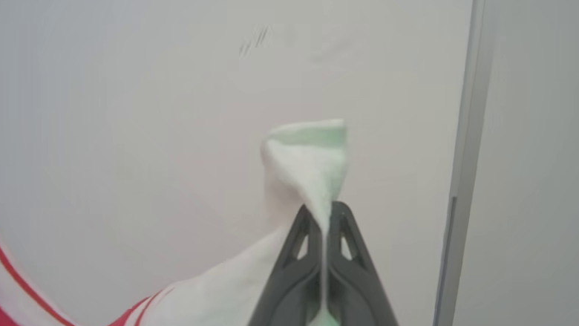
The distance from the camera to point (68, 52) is 14.8 inches.
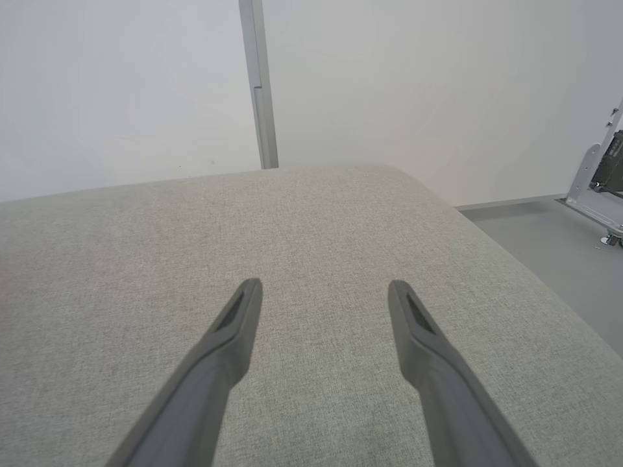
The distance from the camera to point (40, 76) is 21.1 inches.
